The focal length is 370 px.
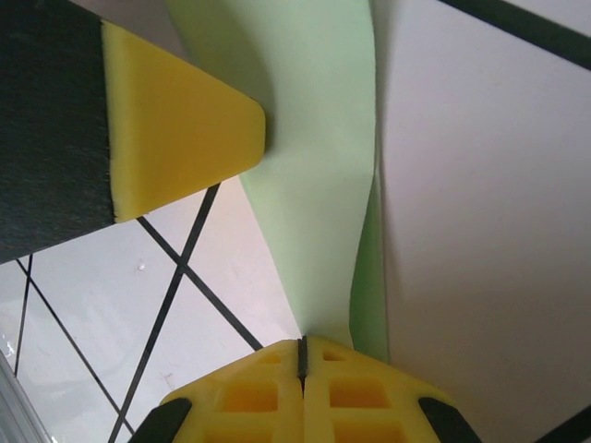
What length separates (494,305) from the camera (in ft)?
0.237

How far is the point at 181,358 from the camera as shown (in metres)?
0.136

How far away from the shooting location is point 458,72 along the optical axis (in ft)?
0.224

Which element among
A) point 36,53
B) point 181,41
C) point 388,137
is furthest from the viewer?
point 181,41

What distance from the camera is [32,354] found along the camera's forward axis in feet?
0.748

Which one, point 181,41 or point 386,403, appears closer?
point 386,403

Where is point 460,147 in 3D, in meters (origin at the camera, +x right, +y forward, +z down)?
(0.032, 0.071, -0.015)

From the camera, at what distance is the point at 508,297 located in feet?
0.232

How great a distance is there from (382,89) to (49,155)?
2.55 inches

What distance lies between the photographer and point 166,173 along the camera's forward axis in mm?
72

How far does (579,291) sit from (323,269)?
0.052 metres

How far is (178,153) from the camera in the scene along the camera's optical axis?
7.3 centimetres

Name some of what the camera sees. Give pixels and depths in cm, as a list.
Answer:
- sheet (314, 166): 9.0 cm

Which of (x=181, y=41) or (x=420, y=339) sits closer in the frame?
(x=420, y=339)

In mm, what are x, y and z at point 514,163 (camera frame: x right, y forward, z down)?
(40, 66, -11)

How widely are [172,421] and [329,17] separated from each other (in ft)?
0.280

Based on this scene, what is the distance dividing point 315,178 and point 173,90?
0.125ft

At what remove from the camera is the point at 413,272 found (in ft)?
0.264
